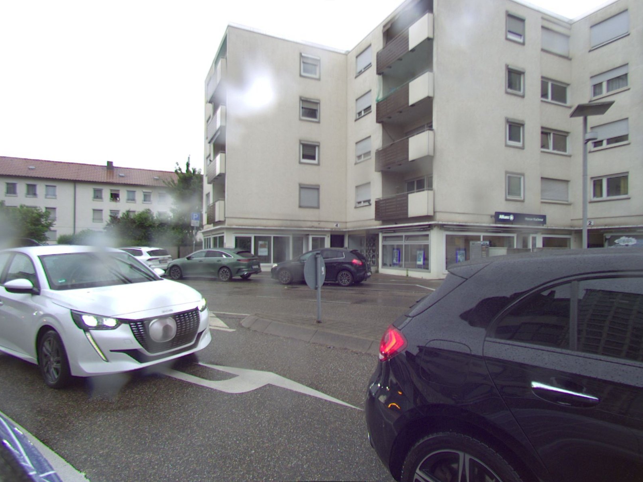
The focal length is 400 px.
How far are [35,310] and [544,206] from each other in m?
23.4

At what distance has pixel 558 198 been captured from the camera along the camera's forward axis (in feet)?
73.6

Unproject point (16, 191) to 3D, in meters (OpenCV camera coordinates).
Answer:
(-35.74, -5.65, 48.06)

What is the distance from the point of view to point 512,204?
68.1 ft

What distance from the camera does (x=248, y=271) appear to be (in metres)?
17.5

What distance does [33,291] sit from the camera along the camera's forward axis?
15.0ft

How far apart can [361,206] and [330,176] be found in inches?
120

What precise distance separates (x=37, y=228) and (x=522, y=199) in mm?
37108

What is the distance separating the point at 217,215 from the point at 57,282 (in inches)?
788

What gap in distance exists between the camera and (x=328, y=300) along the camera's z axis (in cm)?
1159

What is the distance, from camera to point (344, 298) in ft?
39.8

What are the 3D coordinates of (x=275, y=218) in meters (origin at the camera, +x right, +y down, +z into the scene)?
(-2.82, -1.35, 24.90)

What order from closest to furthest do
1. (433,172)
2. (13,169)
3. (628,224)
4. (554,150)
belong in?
(433,172)
(628,224)
(554,150)
(13,169)

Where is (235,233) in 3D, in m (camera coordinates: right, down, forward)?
(-5.09, -0.44, 23.90)

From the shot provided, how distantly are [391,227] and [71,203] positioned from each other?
4530 centimetres

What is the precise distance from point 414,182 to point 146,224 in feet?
83.2

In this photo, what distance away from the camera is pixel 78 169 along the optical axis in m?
54.0

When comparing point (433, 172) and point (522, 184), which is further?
point (522, 184)

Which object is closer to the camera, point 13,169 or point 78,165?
point 13,169

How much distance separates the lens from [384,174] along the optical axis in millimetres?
23108

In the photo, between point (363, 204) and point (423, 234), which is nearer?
point (423, 234)

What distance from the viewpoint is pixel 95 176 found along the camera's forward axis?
5305 centimetres

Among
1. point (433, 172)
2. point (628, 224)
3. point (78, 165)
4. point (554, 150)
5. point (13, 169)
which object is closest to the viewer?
point (433, 172)
